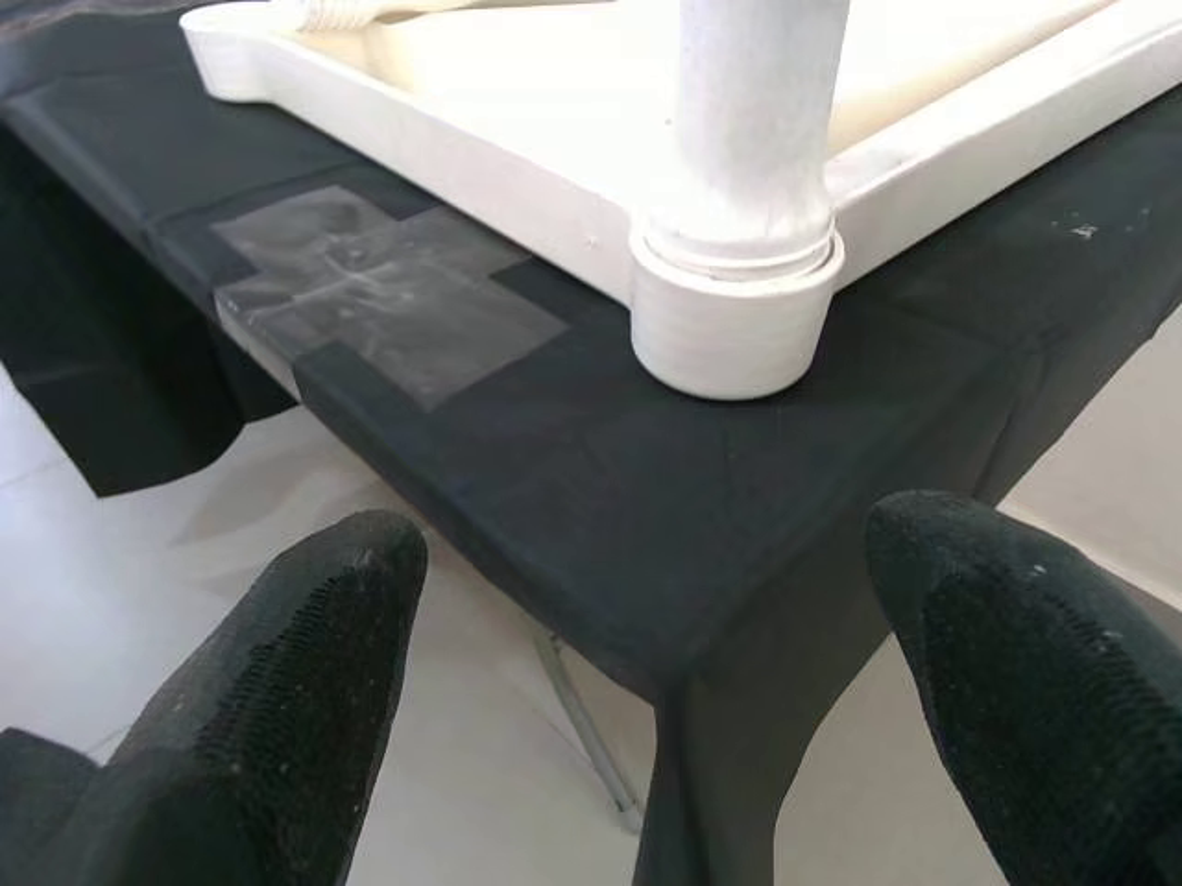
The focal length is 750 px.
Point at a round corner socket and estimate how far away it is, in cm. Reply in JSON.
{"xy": [721, 340], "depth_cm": 20.4}
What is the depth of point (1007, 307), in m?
0.25
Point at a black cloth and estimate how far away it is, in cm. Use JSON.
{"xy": [667, 526], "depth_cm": 18.3}
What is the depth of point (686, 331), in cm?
20.8
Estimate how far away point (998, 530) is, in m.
0.08
